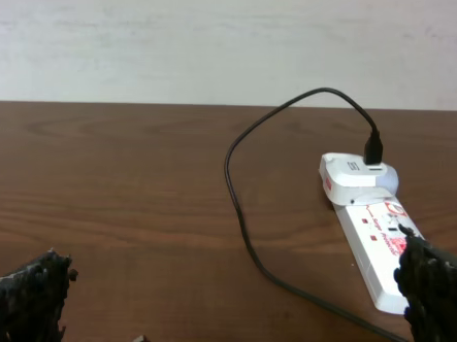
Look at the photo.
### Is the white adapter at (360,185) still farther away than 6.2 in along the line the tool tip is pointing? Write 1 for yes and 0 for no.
1

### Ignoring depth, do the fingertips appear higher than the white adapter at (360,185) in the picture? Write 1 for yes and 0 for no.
0

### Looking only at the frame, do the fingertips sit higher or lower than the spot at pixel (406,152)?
Lower

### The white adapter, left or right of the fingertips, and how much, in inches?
Right: 5.3 in

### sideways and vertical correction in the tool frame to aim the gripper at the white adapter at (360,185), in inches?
Right: 5.3 in, then down: 3.7 in

